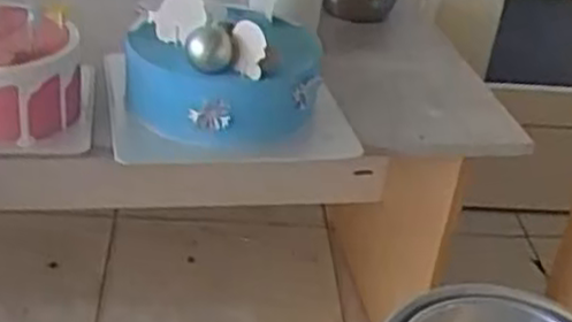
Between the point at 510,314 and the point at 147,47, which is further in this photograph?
the point at 147,47

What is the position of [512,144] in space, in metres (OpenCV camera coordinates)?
(0.260, -0.019, 0.962)

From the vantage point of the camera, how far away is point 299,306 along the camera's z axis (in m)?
1.40

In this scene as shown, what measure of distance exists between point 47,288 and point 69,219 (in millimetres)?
172

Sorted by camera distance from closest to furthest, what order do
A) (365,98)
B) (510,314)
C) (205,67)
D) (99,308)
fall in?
1. (510,314)
2. (205,67)
3. (365,98)
4. (99,308)

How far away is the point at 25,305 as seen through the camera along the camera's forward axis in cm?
133.9

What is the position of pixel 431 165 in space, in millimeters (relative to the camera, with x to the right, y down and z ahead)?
(215, 6, 1248)

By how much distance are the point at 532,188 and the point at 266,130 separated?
3.004 feet

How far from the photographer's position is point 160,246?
1484mm

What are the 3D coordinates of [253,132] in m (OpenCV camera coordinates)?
(-0.034, -0.030, 0.895)

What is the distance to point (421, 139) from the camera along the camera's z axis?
0.97m

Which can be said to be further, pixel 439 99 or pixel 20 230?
pixel 20 230

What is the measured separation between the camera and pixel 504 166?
1648 mm

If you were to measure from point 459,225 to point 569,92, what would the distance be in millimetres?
354

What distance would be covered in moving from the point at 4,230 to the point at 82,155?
697 mm

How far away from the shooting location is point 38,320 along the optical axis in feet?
4.31

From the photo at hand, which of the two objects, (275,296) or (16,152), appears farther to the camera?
(275,296)

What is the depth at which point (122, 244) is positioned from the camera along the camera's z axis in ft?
4.89

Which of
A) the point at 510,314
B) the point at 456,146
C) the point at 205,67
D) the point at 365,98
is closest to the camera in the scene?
the point at 510,314

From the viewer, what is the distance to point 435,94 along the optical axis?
3.395ft

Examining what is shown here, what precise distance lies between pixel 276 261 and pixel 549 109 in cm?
58.8

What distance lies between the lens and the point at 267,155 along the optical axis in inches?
35.66

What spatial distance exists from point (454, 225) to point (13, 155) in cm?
107.3
